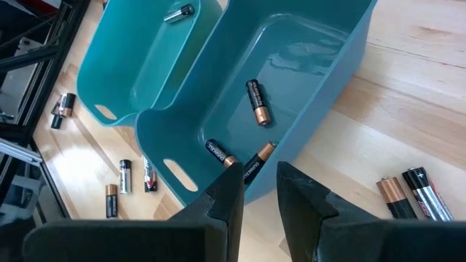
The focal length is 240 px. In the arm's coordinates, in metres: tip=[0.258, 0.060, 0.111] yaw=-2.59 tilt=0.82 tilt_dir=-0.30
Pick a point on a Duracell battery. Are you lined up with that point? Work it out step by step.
Duracell battery: at (394, 196)
Spot straight below the gripper: (325, 179)
Gap right in the picture ≈ 0.049 m
Gap up in the picture ≈ -0.012 m
Picture right, in the arm's axes = (cos(yaw), sin(yaw)) = (cos(-2.59), sin(-2.59)) = (-0.852, -0.524)
Picture up, in the arm's axes = (-sin(yaw), cos(yaw)) = (0.524, -0.852)
Move = gap right × picture right + gap up × picture up = 0.049 × (-0.852, -0.524) + (-0.012) × (0.524, -0.852) = (-0.048, -0.015) m
Goal = tip + move = (0.258, 0.060) + (-0.048, -0.015) = (0.210, 0.045) m
Distance to move = √((-0.048)² + (-0.015)²) = 0.050 m
Lined up (within 0.02 m)? 0.050 ≥ 0.02, so no
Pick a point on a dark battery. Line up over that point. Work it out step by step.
Dark battery: at (256, 99)
Spot straight below the gripper: (325, 179)
Gap right in the picture ≈ -0.056 m
Gap up in the picture ≈ 0.079 m
Picture right, in the arm's axes = (cos(yaw), sin(yaw)) = (cos(-2.59), sin(-2.59)) = (-0.852, -0.524)
Picture up, in the arm's axes = (-sin(yaw), cos(yaw)) = (0.524, -0.852)
Move = gap right × picture right + gap up × picture up = -0.056 × (-0.852, -0.524) + 0.079 × (0.524, -0.852) = (0.089, -0.038) m
Goal = tip + move = (0.258, 0.060) + (0.089, -0.038) = (0.347, 0.022) m
Distance to move = √(0.089² + (-0.038)²) = 0.097 m
Lined up to begin with (within 0.02 m)? 0.097 ≥ 0.02, so no
